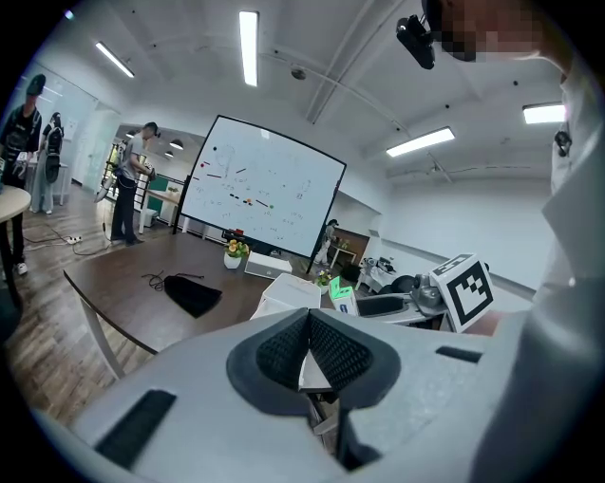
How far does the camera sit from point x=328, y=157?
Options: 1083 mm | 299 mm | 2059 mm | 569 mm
1083 mm
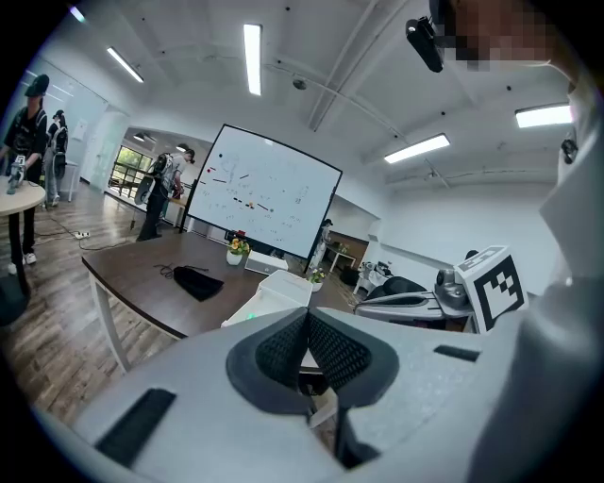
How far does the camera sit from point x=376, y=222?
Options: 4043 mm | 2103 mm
4043 mm
